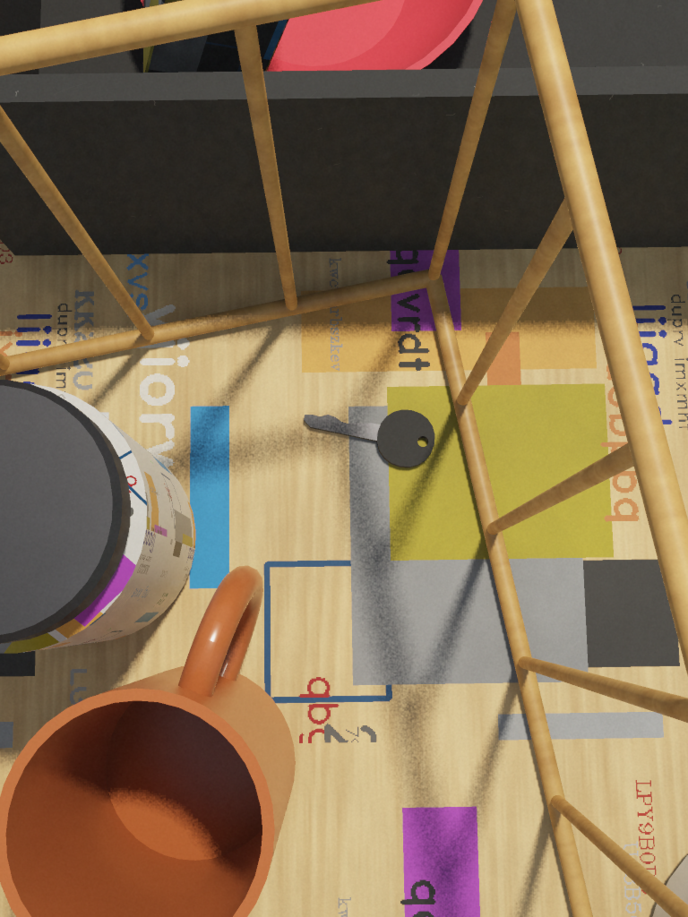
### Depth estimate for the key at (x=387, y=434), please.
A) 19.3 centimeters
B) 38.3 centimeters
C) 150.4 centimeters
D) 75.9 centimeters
B)

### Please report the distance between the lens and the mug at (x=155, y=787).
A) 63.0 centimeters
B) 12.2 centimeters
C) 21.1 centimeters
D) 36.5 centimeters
D)

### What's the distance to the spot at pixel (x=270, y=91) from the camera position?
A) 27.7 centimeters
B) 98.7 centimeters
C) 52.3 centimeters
A)

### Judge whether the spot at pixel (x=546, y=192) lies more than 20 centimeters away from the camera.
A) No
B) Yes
B)

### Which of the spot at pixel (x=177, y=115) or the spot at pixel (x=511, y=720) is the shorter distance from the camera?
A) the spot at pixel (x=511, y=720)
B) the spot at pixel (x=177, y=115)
B)

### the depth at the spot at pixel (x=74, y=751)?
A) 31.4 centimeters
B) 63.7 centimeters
A)

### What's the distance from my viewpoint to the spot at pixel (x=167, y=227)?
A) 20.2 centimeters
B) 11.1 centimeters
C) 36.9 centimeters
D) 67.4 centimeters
C)

